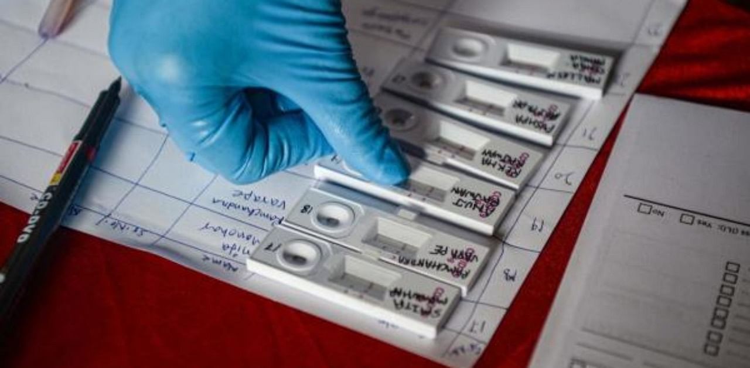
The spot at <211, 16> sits 45 cm from the camera.
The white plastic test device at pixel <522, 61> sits 54 cm from the camera.
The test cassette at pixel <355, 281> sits 46 cm from the camera.
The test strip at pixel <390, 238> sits 48 cm from the camera.
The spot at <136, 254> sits 48 cm from the camera.
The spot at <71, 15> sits 57 cm from the camera.
